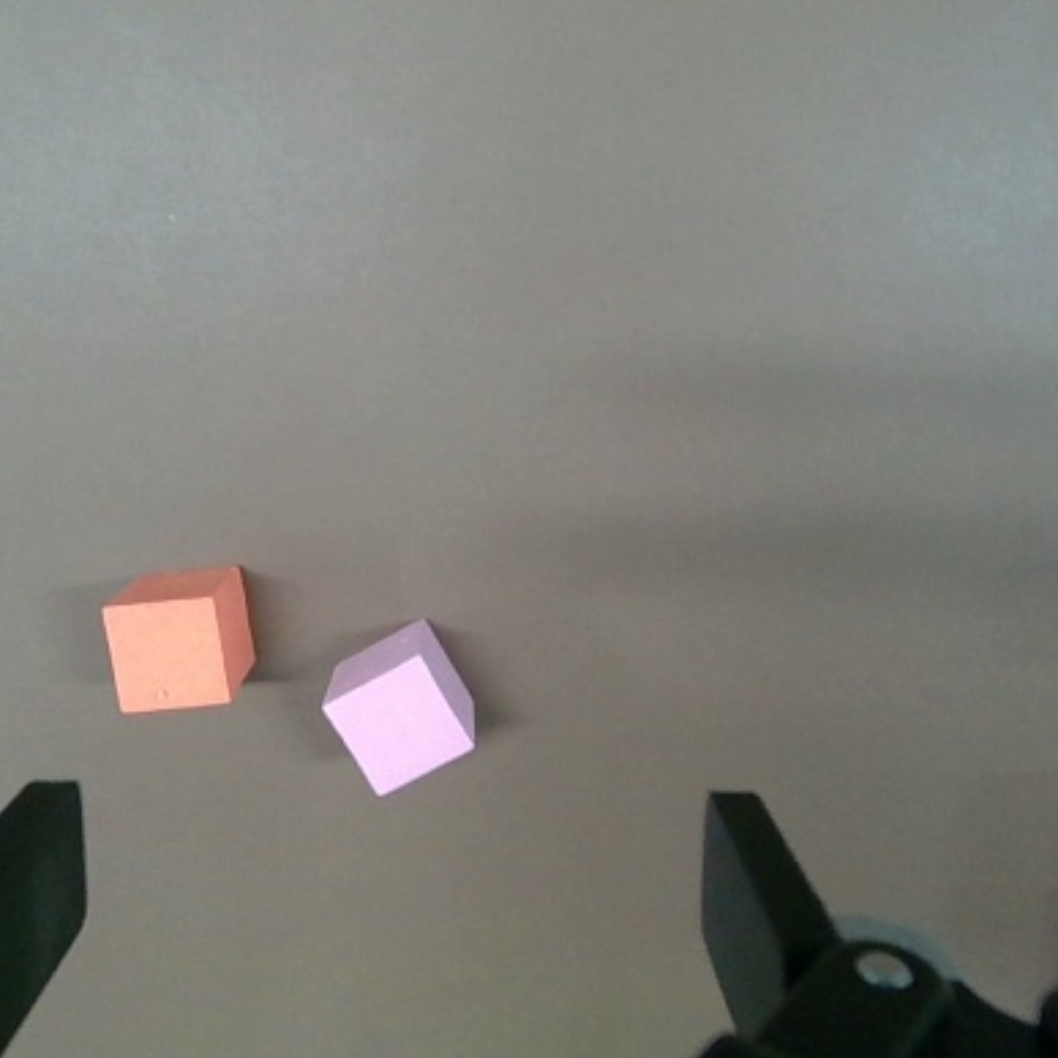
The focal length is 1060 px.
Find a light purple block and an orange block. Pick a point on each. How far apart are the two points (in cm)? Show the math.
Light purple block: pixel (402, 710), depth ≈ 55.8 cm
Orange block: pixel (175, 625), depth ≈ 55.3 cm
Gap across the image ≈ 12.7 cm
Depth gap = 55.8 - 55.3 = 0.5 cm
Straight-line distance = √(gap across the image² + depth gap²) = √(12.7² + 0.5²) = 12.7 cm
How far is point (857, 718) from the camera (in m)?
0.622
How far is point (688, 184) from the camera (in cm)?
57.0
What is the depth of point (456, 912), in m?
0.647
